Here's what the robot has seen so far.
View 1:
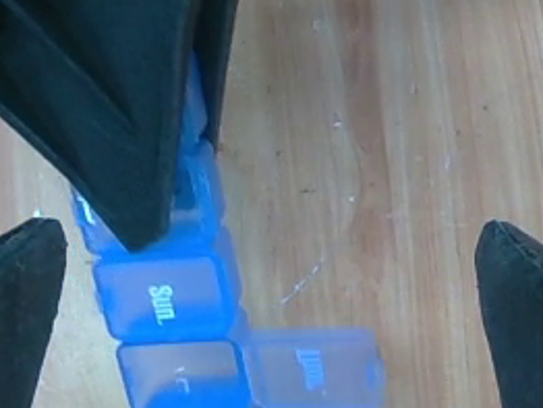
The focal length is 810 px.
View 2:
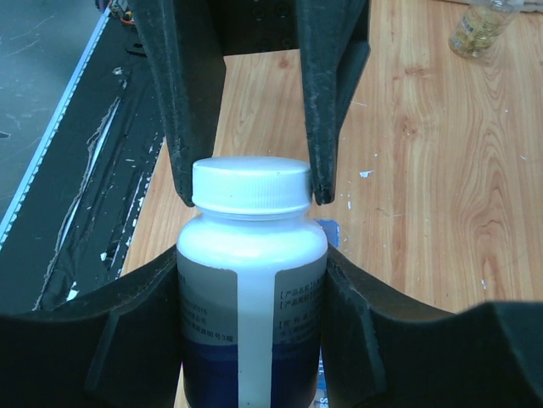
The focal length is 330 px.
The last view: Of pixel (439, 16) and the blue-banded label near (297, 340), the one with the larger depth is pixel (439, 16).
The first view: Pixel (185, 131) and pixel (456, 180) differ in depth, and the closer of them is pixel (185, 131).
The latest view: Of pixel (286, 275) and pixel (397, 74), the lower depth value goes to pixel (286, 275).
